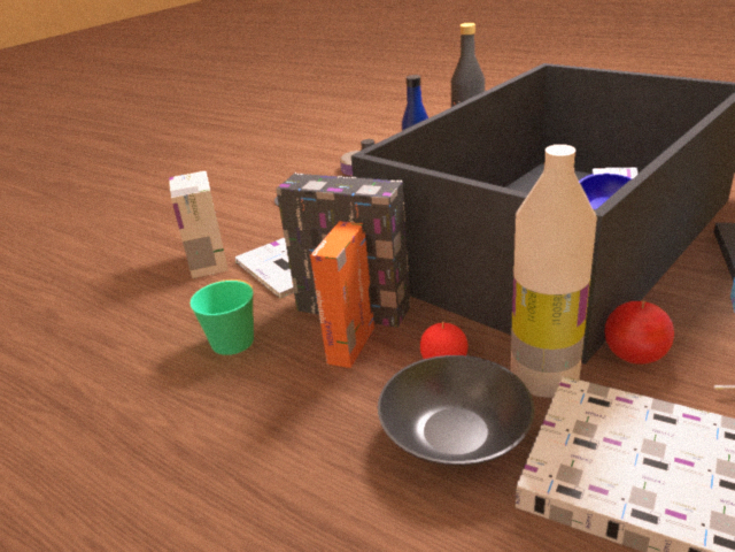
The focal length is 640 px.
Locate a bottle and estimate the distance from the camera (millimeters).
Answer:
(551,276), 724 millimeters

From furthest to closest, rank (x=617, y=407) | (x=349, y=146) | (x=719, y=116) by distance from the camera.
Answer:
(x=349, y=146), (x=719, y=116), (x=617, y=407)

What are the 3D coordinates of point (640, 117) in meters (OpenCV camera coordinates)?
(0.532, -0.308, 1.257)

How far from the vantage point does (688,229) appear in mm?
1064

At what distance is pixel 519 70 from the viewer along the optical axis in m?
2.15

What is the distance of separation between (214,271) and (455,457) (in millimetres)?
601

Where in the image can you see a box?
[343,292]

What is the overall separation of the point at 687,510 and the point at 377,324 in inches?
19.25

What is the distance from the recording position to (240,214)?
4.481ft

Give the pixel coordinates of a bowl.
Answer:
[456, 411]

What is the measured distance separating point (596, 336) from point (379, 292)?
306 millimetres

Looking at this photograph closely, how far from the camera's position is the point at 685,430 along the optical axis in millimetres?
704

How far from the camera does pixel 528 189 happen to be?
4.402 ft

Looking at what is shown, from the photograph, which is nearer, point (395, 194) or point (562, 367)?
point (562, 367)

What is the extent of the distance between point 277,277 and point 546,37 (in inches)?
75.32

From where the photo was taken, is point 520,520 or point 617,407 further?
point 617,407

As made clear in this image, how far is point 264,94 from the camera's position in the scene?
2167mm

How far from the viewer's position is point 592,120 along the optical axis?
132.5cm

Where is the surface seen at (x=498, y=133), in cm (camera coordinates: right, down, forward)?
(26.0, -28.0, 127.4)

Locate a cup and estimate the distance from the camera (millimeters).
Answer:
(226, 326), 911 millimeters

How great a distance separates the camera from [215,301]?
975mm
